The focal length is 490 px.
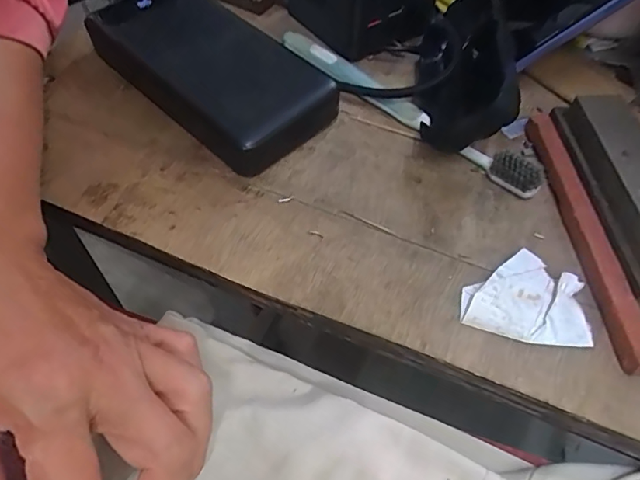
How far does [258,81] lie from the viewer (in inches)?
10.82

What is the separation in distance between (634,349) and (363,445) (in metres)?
0.115

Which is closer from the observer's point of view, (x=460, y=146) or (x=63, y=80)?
(x=460, y=146)

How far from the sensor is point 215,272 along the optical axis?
0.225 metres

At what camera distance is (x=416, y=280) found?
0.742 feet

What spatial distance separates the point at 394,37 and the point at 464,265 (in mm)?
168

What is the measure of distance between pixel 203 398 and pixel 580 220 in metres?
0.192

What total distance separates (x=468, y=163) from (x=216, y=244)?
142mm

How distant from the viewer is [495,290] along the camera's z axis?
213 millimetres

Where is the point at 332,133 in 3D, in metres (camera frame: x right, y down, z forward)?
(0.007, -0.061, 0.281)

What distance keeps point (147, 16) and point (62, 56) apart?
0.205 ft

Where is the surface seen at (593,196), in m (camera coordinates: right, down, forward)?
(0.134, -0.022, 0.240)

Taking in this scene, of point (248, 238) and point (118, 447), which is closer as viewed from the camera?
point (118, 447)

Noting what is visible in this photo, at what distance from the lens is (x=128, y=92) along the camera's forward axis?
300mm

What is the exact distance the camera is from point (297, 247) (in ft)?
0.771

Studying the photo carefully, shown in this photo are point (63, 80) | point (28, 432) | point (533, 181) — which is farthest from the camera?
point (63, 80)

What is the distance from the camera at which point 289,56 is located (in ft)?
0.929

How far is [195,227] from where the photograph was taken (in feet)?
0.788

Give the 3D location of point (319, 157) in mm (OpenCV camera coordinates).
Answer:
(0, -45, 267)

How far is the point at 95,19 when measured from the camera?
0.297m

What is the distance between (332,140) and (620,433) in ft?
0.626

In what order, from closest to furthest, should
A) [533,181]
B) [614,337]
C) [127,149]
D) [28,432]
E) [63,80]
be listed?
[28,432]
[614,337]
[533,181]
[127,149]
[63,80]
